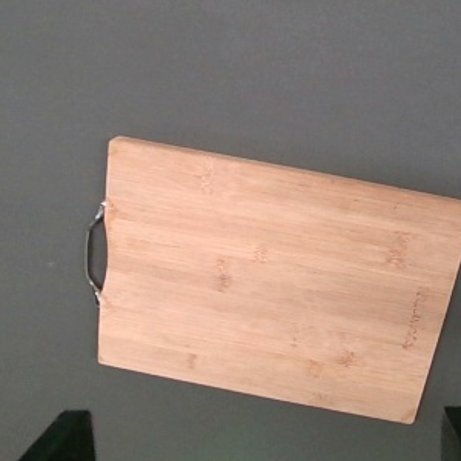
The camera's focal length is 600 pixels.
| the cutting board span across | 32 centimetres. |
| depth reading for the cutting board | 56 centimetres. |
